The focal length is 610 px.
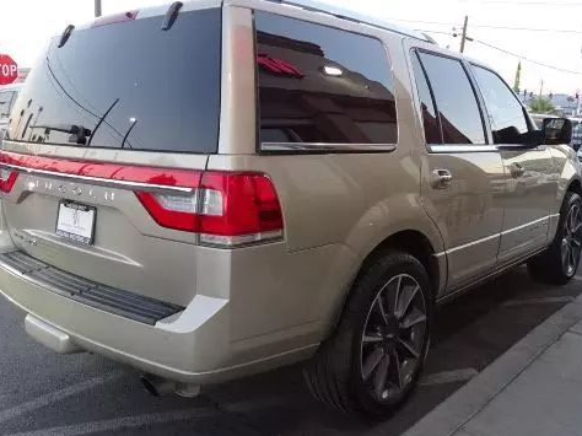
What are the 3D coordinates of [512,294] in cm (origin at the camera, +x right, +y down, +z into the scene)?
(190, 65, 534)

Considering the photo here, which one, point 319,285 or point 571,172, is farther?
point 571,172

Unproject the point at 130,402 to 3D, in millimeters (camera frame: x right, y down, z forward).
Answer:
(-849, 975, 3218)

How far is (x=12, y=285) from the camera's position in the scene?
2.96 meters

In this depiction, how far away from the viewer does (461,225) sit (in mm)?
3589

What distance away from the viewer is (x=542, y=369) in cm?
371

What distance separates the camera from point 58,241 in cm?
281

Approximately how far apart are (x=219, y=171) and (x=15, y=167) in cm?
146

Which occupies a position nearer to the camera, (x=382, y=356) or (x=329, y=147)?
(x=329, y=147)

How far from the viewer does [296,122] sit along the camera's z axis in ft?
8.11

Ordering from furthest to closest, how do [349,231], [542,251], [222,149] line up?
[542,251] > [349,231] > [222,149]

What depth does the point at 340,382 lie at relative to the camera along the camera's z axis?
2.81 m

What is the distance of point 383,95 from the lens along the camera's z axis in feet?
9.89

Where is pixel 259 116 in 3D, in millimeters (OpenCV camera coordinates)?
(-120, -391, 2313)

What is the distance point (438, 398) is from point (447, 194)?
1119 mm

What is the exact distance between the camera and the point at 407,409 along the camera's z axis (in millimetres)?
3282

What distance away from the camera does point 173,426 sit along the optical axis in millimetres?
2998

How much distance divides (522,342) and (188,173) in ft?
9.41

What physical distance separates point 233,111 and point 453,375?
2.31 m

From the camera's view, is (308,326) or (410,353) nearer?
(308,326)

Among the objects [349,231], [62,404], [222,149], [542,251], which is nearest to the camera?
[222,149]

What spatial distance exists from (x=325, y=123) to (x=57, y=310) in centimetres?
144

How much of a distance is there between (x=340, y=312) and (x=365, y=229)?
0.39 metres
